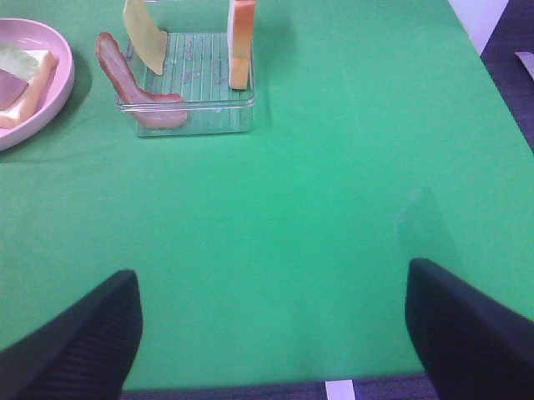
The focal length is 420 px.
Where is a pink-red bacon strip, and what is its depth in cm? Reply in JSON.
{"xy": [112, 60], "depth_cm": 38.9}
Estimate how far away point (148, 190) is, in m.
0.40
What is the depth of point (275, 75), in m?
0.49
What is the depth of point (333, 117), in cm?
45.4
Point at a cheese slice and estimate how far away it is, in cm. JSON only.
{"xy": [148, 41], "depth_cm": 48.0}
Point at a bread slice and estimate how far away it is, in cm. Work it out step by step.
Location: (239, 32)
Edges: (227, 43), (251, 45)
Apparent span = √((251 - 227)² + (45 - 43)²) = 24 px
Real span ≈ 2.5 cm
Depth = focal length × real span / apparent span = 420 × 2.5 / 24 = 43.8 cm
